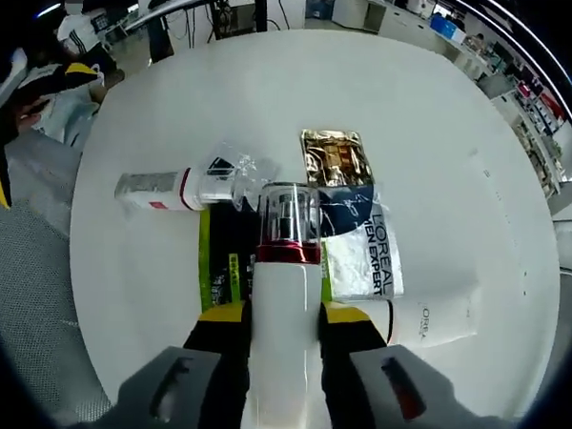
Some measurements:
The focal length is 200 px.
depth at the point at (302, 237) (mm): 110
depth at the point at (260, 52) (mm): 260
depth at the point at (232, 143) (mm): 181
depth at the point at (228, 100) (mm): 206
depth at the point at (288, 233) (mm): 110
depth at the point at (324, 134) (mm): 188
